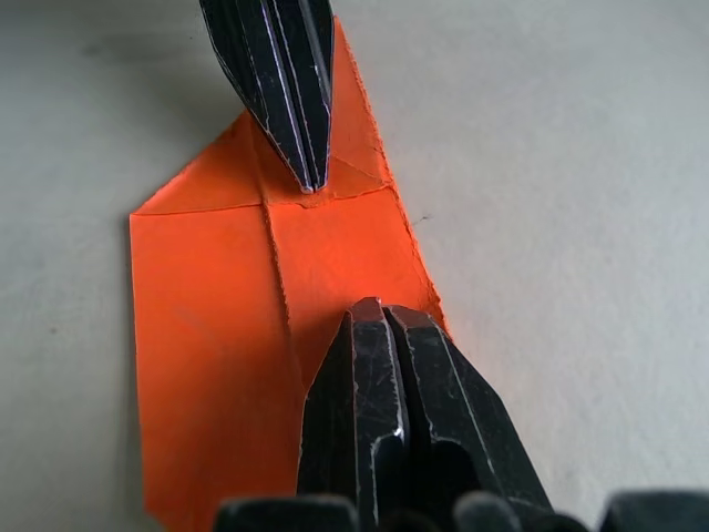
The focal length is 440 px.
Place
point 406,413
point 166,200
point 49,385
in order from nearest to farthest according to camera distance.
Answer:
point 406,413, point 49,385, point 166,200

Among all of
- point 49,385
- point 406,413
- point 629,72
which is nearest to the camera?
point 406,413

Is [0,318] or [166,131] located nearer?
[0,318]

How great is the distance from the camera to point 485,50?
0.155 metres

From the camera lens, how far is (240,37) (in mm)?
105

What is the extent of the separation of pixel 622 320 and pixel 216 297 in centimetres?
10.4

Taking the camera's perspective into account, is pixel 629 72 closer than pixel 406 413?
No

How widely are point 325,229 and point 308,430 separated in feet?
0.207

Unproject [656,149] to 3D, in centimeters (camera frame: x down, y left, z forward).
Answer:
(-3.8, -9.9, 14.0)

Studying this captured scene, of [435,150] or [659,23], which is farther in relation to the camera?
[659,23]

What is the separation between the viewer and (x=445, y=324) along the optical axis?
0.350 ft

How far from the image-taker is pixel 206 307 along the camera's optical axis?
0.104m

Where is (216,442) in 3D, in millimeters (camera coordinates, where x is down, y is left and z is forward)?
(37, 29, 91)

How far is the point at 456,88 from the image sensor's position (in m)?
0.145

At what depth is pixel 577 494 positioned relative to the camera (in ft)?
0.304

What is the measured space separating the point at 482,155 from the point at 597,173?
0.120 ft

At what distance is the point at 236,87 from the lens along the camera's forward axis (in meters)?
0.111

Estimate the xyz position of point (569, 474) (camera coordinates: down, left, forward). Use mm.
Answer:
(46, -47, 94)

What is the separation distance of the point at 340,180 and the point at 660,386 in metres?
0.097

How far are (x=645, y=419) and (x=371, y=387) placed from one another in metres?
0.078

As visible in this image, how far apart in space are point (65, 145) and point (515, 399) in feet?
0.460

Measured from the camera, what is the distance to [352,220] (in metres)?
0.118

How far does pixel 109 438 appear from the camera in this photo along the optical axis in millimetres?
91
